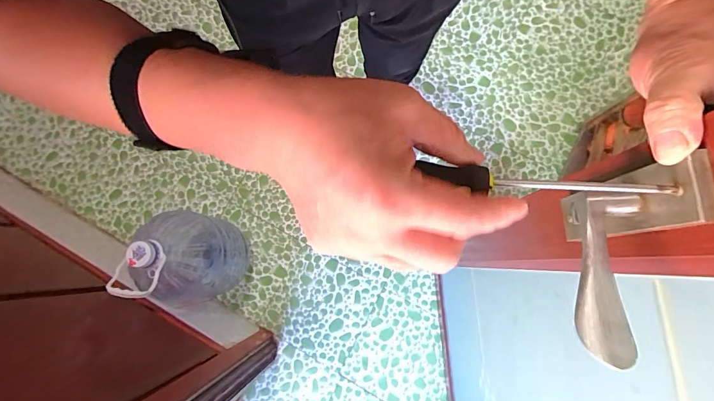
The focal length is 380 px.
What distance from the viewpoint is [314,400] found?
1.131 metres

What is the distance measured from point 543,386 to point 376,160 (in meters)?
0.428

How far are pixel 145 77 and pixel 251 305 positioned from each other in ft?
3.496

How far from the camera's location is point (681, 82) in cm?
22.6

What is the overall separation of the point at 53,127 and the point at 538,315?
1.446 m

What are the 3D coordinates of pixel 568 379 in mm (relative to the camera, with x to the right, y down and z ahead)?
(220, 187, 409)

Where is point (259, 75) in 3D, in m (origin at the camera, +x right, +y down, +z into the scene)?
(-0.055, -0.071, 0.214)

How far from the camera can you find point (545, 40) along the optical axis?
127.5 centimetres

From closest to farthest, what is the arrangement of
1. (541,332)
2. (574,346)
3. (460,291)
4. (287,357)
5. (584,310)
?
(584,310) < (574,346) < (541,332) < (460,291) < (287,357)

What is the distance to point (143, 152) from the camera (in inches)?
48.24

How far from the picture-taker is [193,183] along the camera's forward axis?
1261 mm

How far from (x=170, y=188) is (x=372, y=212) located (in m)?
1.229

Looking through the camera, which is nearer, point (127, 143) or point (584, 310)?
point (584, 310)

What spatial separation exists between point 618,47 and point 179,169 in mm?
1481

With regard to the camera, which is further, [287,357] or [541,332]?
[287,357]

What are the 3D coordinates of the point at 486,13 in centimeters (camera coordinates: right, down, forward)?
(44.0, -64.1, 130.2)

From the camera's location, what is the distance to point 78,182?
119.8 centimetres

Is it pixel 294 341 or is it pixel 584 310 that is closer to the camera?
pixel 584 310

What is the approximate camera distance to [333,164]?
19.3 centimetres

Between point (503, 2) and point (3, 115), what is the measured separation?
1681 mm

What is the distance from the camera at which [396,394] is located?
113.8 cm

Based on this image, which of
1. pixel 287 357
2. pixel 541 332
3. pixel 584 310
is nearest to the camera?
pixel 584 310

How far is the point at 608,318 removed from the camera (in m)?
0.245
